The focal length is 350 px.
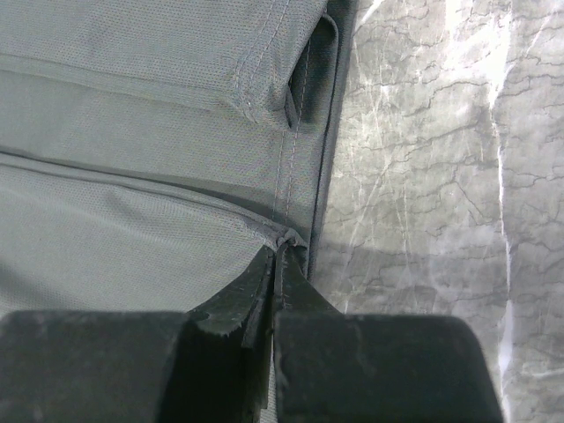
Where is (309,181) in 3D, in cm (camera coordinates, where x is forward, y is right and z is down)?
(15.4, 0.9, -1.2)

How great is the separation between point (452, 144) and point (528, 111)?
0.092ft

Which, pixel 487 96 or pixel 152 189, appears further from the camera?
pixel 152 189

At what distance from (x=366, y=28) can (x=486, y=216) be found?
0.292ft

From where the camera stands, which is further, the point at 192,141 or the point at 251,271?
the point at 192,141

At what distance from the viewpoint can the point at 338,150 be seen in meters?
0.149

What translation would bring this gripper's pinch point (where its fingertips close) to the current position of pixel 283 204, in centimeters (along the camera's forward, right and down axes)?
(1.0, 0.3, -2.1)

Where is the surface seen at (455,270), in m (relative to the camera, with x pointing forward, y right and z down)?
(0.145, 0.070, 0.026)

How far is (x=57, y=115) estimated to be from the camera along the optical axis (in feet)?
0.607

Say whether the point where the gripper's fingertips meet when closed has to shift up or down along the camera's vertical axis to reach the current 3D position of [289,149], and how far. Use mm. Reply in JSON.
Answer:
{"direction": "up", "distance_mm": 45}

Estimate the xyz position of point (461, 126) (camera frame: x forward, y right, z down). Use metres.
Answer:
(0.135, 0.067, -0.033)

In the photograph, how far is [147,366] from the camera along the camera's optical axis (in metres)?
0.031

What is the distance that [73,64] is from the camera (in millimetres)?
174

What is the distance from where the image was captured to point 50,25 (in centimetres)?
17.6

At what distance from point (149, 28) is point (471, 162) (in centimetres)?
15.0

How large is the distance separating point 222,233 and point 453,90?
116 millimetres

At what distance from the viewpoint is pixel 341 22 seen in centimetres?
13.8

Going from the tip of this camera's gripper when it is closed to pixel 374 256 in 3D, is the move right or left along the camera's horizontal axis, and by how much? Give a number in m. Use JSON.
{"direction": "right", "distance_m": 0.043}

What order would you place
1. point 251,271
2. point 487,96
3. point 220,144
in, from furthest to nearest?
1. point 220,144
2. point 487,96
3. point 251,271

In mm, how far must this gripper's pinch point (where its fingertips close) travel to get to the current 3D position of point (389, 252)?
49

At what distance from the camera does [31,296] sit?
0.705 ft

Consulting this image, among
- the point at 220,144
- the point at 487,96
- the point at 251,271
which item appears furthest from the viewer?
the point at 220,144

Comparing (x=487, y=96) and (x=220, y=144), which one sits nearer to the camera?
(x=487, y=96)

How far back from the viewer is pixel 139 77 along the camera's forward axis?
157mm

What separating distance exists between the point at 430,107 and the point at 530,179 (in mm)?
47

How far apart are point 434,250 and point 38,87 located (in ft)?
0.715

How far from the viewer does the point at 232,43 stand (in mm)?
137
